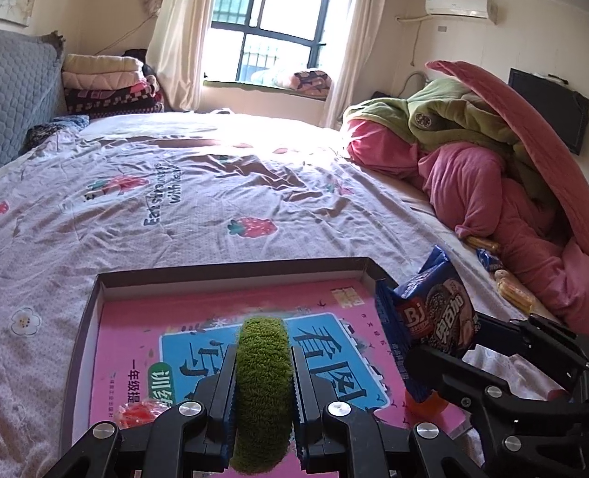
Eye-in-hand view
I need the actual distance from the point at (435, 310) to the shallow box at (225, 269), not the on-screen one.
0.208 m
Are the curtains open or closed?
The curtains are open.
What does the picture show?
A bedroom seen past black grippers, one holding a fuzzy green oblong object and another by a blue snack packet, with a shallow box holding a pink book on a bed.
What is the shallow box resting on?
The shallow box is resting on a bed.
